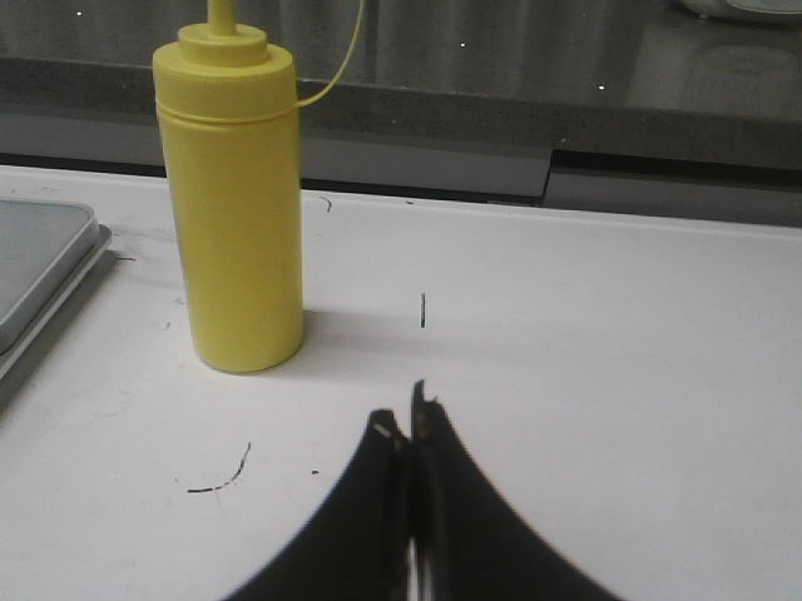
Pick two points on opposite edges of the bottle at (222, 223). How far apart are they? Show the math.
Real span: about 17.3 cm
Edges: (198, 355), (259, 30)
Apparent span = sqrt((259 - 198)^2 + (355 - 30)^2) = 331 px
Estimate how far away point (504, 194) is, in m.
0.551
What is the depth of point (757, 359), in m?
0.387
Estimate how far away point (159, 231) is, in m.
0.465
